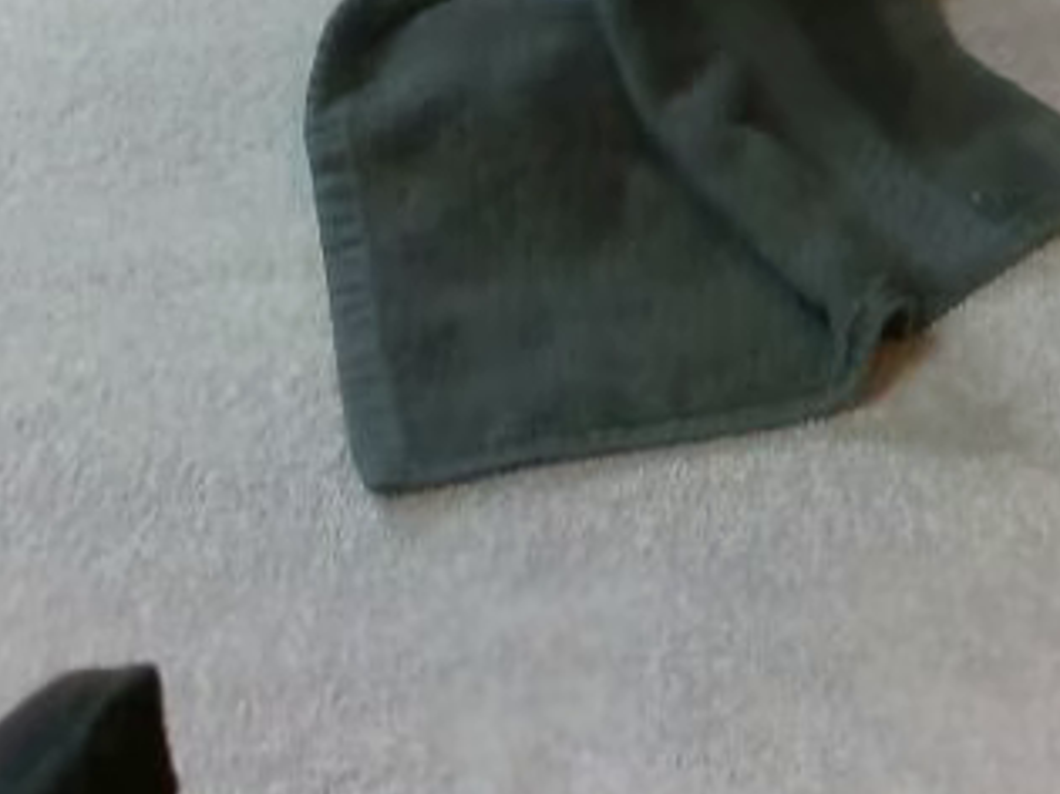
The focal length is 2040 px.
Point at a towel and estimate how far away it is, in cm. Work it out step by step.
Position in the image: (644, 210)
Endpoints: (330, 292), (949, 37)
Apparent size = sqrt((949 - 330)^2 + (292 - 37)^2) = 669 px
Real size ≈ 19.9 cm
Depth = focal length * real size / apparent size = 2040 * 19.9 / 669 = 60.7 cm
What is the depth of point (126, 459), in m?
0.555
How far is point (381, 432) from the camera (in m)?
0.543
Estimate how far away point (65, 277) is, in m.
0.614
